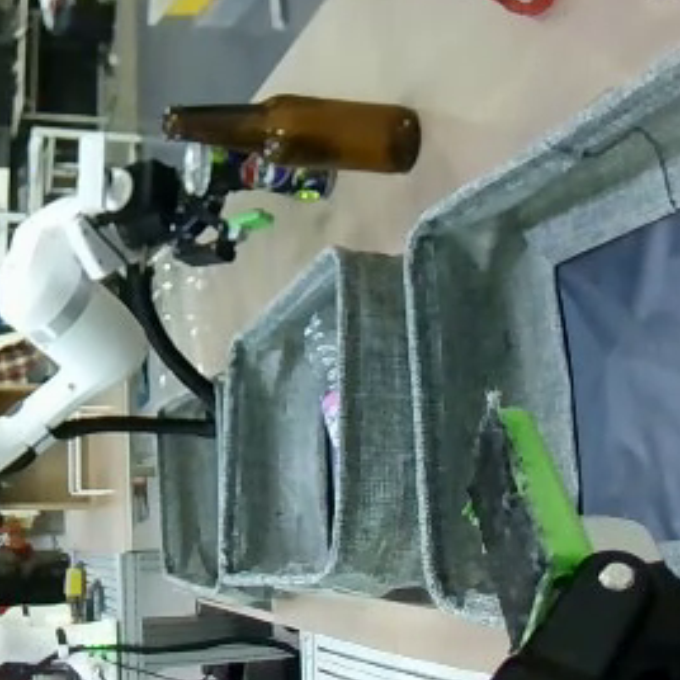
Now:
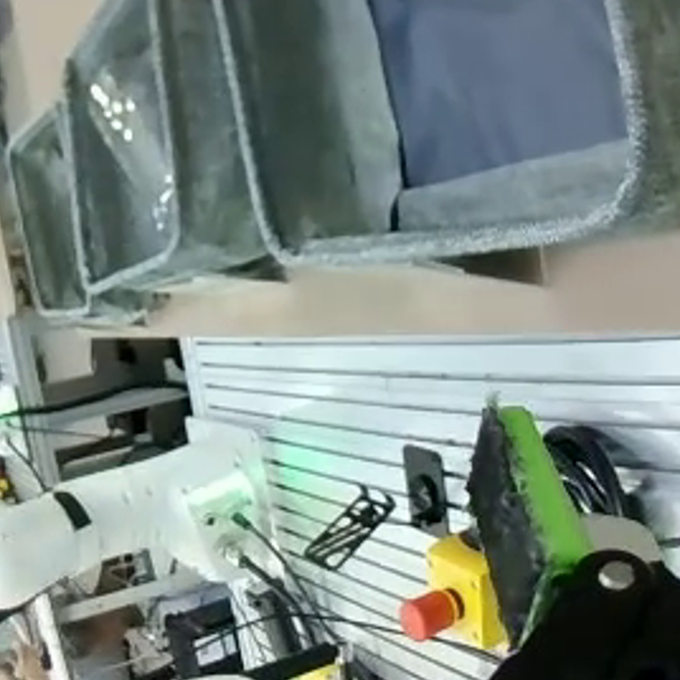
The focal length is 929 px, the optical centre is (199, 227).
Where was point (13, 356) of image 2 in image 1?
[121, 591]
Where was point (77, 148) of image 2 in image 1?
[233, 431]
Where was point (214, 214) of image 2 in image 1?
[376, 543]
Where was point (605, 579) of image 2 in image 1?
on the gripper
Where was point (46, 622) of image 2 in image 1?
out of view
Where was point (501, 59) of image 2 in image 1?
out of view
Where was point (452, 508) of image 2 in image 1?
out of view
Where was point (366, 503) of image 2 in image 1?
out of view
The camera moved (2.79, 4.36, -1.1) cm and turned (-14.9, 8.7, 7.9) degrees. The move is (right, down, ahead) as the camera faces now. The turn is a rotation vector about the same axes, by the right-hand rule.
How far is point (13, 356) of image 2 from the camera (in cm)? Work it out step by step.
In image 1: (121, 591)
Lens distortion: too large to triangulate
Depth ≈ 246.6 cm
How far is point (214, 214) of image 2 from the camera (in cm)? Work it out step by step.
In image 1: (376, 543)
Lens distortion: too large to triangulate
Depth ≈ 57.3 cm
